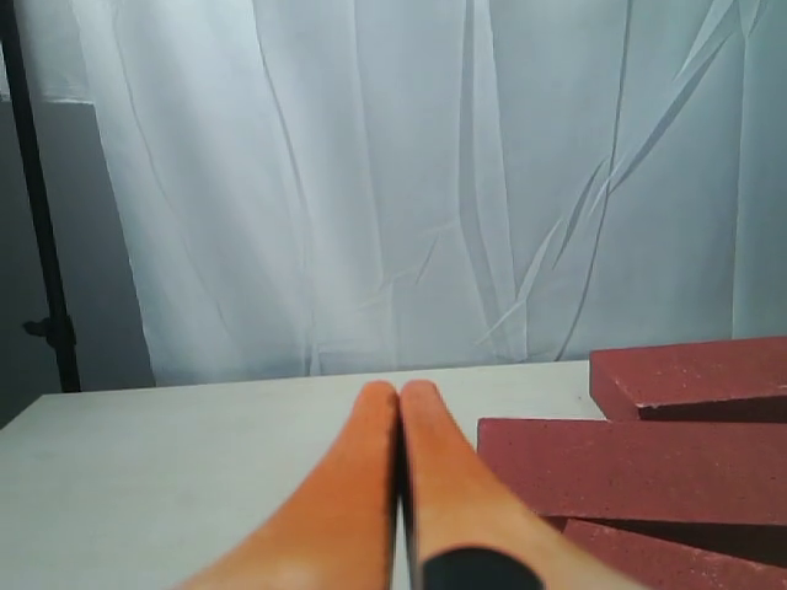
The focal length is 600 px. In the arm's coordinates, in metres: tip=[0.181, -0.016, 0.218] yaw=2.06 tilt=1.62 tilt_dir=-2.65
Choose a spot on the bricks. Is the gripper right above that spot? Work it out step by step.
Bricks: at (640, 468)
Going straight down, the gripper lands: below the picture
Offset right in the picture ≈ 0.168 m
Offset up in the picture ≈ 0.261 m
Picture right, in the arm's axes = (cos(yaw), sin(yaw)) = (cos(2.06), sin(2.06)) = (-0.470, 0.883)
Picture up, in the arm's axes = (-sin(yaw), cos(yaw)) = (-0.883, -0.470)
Move = offset right × picture right + offset up × picture up = 0.168 × (-0.470, 0.883) + 0.261 × (-0.883, -0.470) = (-0.309, 0.026) m
Goal = tip + move = (0.181, -0.016) + (-0.309, 0.026) = (-0.128, 0.010) m
Length of the move = √((-0.309)² + 0.026²) = 0.310 m
Lined up (within 0.02 m)? 0.310 ≥ 0.02, so no
